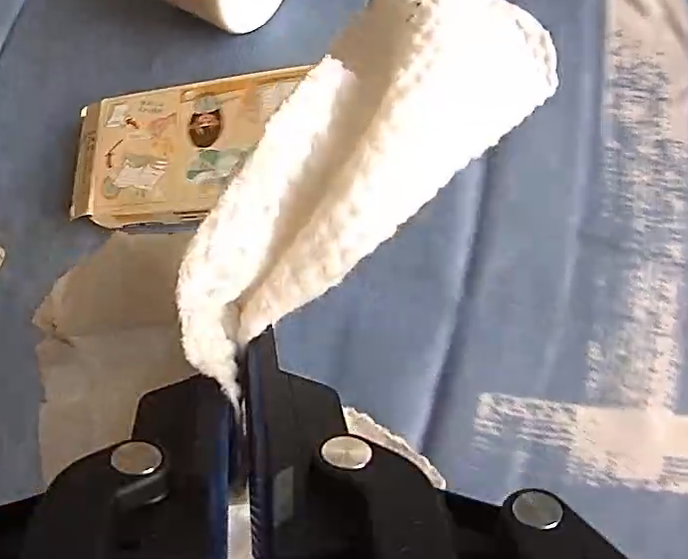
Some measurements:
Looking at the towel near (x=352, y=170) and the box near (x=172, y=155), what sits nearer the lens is the towel.
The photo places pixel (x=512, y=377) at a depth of 8.3 inches.
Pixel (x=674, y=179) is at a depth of 8.3 inches.
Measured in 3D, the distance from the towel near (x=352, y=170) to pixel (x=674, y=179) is 6.7 inches.
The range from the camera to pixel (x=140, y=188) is 9.2 inches.
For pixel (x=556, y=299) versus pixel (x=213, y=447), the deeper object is pixel (x=556, y=299).
